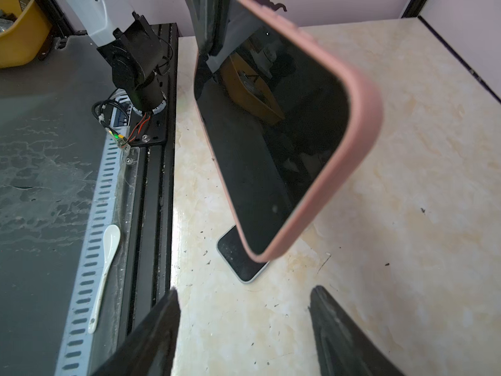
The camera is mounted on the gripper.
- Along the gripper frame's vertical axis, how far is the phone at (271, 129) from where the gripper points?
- up 69 millimeters
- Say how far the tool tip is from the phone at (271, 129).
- 71 millimeters
